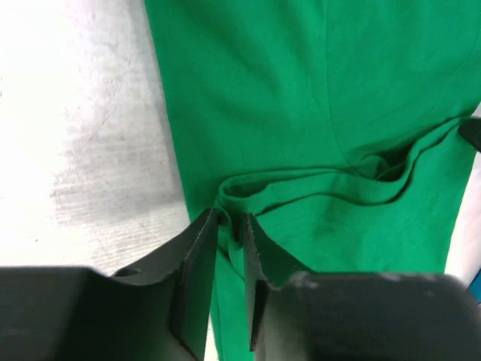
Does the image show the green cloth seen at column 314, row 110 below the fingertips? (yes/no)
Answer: no
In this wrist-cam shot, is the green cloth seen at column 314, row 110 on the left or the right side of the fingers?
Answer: right
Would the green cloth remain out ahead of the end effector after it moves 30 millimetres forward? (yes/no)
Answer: yes
